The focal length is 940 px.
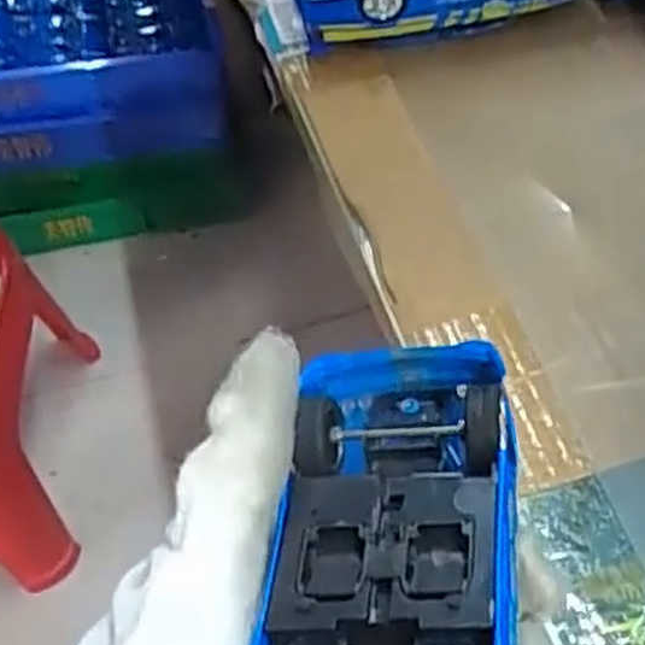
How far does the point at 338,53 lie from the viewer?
40.6 centimetres

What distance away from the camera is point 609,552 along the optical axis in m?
0.24

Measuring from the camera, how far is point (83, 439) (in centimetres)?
121.2

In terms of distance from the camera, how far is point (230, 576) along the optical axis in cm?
19.0

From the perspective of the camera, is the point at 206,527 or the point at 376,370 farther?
the point at 376,370

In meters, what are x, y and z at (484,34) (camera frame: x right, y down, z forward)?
(0.071, -0.124, 0.410)

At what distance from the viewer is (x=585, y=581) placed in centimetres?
24.1

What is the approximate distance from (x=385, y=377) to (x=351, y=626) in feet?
0.24

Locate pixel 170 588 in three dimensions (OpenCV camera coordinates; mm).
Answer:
(-29, 53, 188)

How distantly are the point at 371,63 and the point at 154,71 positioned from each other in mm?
951

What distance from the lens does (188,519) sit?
0.20 metres

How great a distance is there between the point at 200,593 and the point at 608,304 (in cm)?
17.5

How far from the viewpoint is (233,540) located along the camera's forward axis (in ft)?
0.64

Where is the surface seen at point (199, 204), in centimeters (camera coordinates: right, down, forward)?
(-16.7, -16.3, 136.6)

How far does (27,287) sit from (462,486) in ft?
3.34

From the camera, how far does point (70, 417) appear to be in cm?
122.9

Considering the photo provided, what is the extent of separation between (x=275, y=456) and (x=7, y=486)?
85.9 cm

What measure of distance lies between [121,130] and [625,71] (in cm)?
101.5

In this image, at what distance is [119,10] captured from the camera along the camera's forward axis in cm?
142.5
